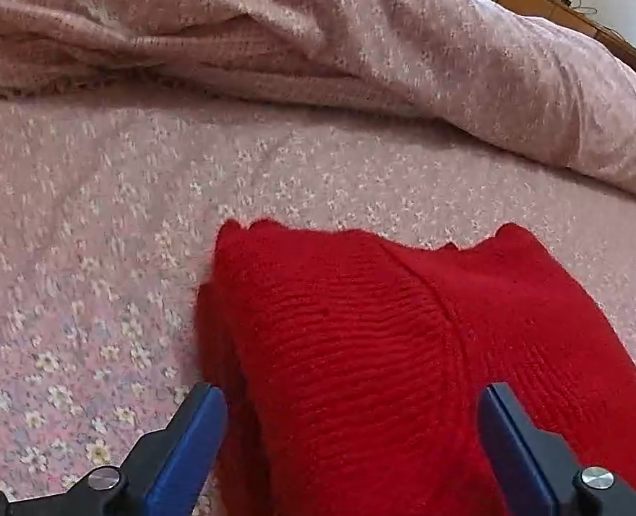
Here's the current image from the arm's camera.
Distance, the point at [395, 417] to the point at [261, 283]? (Unit: centimetres) Answer in JSON.
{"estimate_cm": 8}
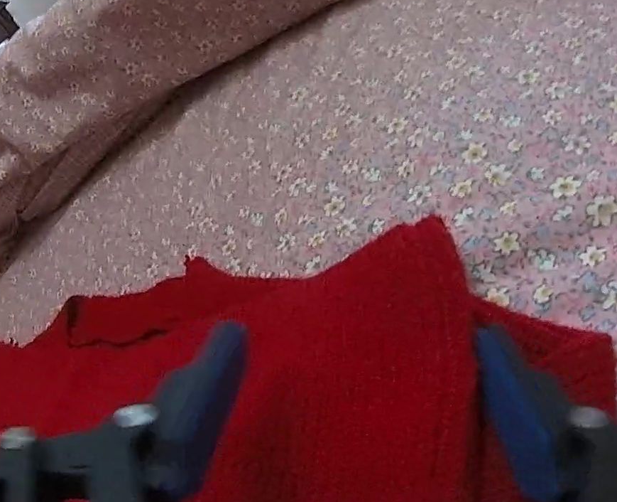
Distance, the point at [8, 82] to the point at [133, 452]? (Unit: centimetres) Answer in JSON.
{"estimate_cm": 47}
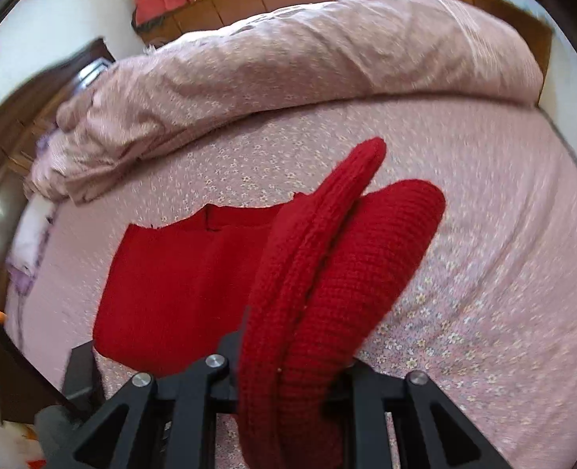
Distance, the point at [417, 88] to the point at [407, 99]? (Unit: centimetres) Answer in JSON.
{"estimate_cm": 3}
